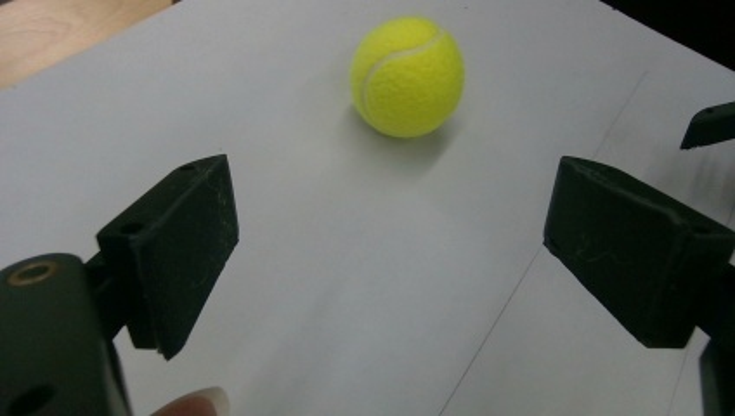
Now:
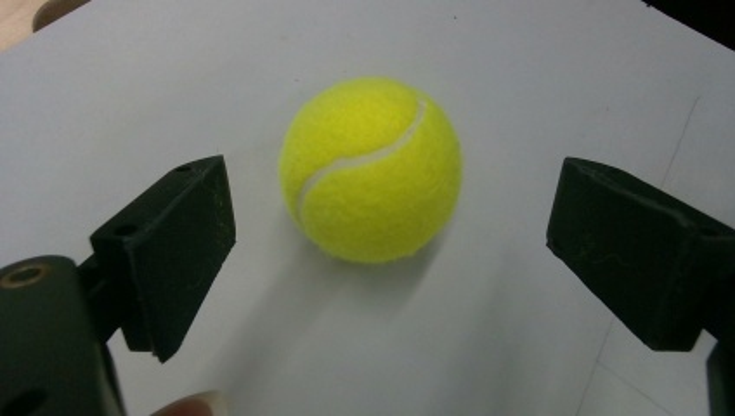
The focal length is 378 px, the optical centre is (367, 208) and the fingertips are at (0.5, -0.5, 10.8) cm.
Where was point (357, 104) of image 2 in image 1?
[403, 25]
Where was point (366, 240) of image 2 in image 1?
[405, 106]
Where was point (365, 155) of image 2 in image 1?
[407, 50]
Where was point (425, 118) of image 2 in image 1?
[442, 37]
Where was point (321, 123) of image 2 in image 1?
[381, 35]
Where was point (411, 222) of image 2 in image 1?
[432, 94]
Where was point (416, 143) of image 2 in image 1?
[437, 46]
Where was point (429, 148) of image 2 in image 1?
[444, 51]
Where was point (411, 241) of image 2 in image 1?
[432, 114]
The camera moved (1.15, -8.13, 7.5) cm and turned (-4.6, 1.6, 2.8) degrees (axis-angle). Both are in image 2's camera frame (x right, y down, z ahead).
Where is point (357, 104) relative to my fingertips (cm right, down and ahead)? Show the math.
In image 1: (403, 25)
Lens distortion: small
Without the rotation = (403, 25) rotated by (4.6, -1.6, -2.8) degrees = (384, -15)
Disparity in y = -15 - 104 = -119 px
Pixels from centre = -15 - 208 = -223 px
Depth = (focal length · move down - pixels from centre · move ahead) / disparity = (378 · (-8.13) - (-223) · 7.5) / (-119) = (-3073.14 - (-1672.5)) / (-119) = -1400.64 / (-119) = 11.8 cm
Right of the camera = (x - centre x) · depth / focal length = (357 - 367) · 11.8 / 378 = -0.3 cm
Down from the camera = (y - centre y) · depth / focal length = (104 - 208) · 11.8 / 378 = -3.2 cm
Offset = (right, down, depth) - fingertips = (-0.3, -3.2, 11.8) - (0.5, -0.5, 10.8) = (-0.8, -2.7, 1.0) cm
Would the fingertips close on that exact spot? no
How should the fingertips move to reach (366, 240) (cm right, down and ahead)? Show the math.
In image 1: (405, 106)
Lens distortion: small
Without the rotation = (405, 106) rotated by (4.6, -1.6, -2.8) degrees = (389, 71)
Disparity in y = 71 - 240 = -169 px
Pixels from centre = 71 - 208 = -137 px
Depth = (focal length · move down - pixels from centre · move ahead) / disparity = (378 · (-8.13) - (-137) · 7.5) / (-169) = (-3073.14 - (-1027.5)) / (-169) = -2045.64 / (-169) = 12.1 cm
Right of the camera = (x - centre x) · depth / focal length = (366 - 367) · 12.1 / 378 = 0.0 cm
Down from the camera = (y - centre y) · depth / focal length = (240 - 208) · 12.1 / 378 = 1.0 cm
Offset = (right, down, depth) - fingertips = (0.0, 1.0, 12.1) - (0.5, -0.5, 10.8) = (-0.5, 1.5, 1.3) cm
Would the fingertips close on that exact spot? no
